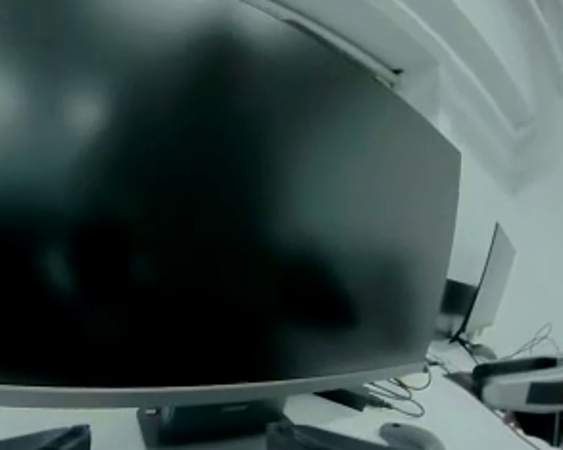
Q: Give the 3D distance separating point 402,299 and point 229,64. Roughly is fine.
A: 31 cm
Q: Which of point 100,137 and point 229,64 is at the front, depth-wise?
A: point 100,137
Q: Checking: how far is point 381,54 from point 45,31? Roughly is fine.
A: 128 cm
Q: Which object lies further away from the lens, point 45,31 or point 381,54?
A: point 381,54
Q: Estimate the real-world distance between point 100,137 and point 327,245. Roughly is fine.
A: 20 cm
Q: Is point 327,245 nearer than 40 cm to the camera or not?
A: yes
